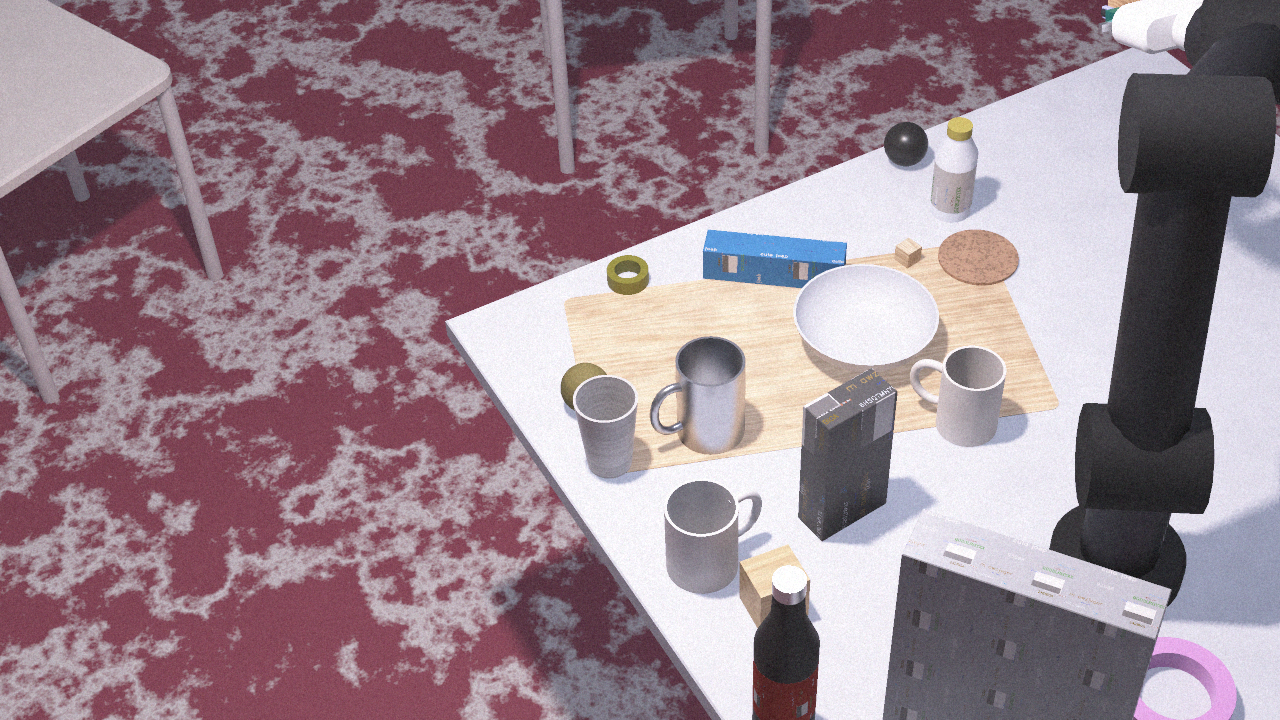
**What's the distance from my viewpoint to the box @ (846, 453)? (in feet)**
Somewhere near 5.8ft.

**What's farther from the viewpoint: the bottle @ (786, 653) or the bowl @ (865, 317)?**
That would be the bowl.

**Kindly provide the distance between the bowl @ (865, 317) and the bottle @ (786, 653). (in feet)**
Close to 2.0ft.

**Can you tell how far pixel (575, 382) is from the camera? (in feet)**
Somewhere near 6.4ft.

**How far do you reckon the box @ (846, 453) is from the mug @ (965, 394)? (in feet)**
0.6ft or so.

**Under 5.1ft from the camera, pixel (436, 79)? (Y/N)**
N

